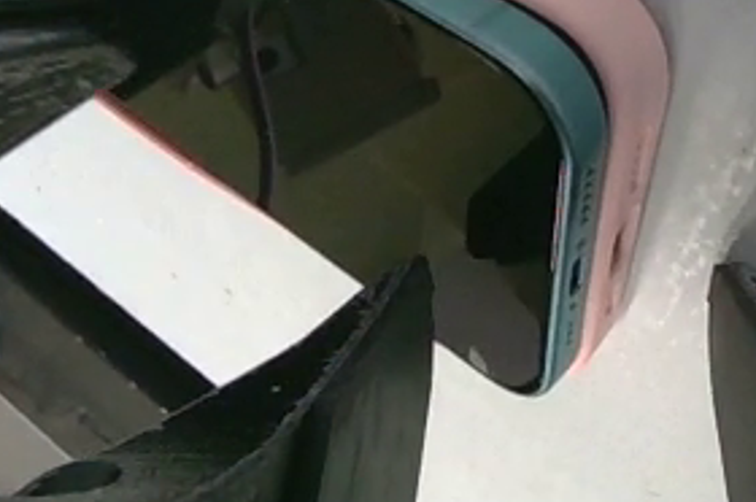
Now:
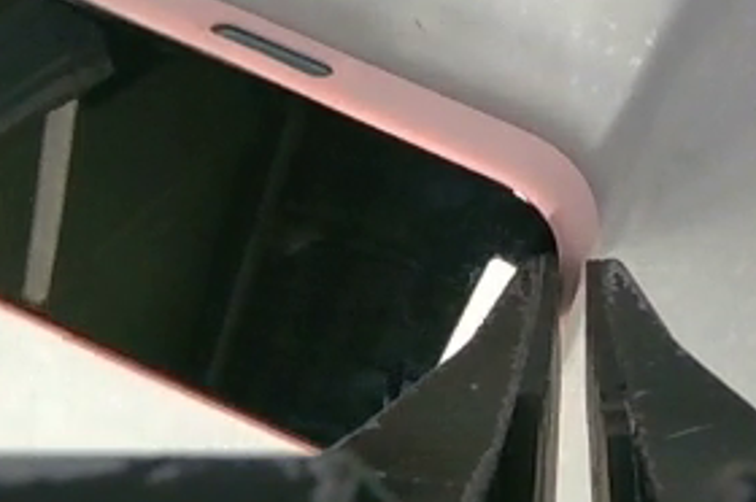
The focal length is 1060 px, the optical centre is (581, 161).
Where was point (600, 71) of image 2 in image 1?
out of view
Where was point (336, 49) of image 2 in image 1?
out of view
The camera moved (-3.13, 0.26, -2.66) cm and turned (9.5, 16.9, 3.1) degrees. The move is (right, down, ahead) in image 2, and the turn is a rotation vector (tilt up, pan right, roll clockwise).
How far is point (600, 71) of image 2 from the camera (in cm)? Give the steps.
Match in image 1: out of view, so can't triangulate
Estimated depth ~ 14.8 cm
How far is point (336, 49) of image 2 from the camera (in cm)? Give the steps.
Match in image 1: out of view, so can't triangulate
Estimated depth ~ 16.0 cm
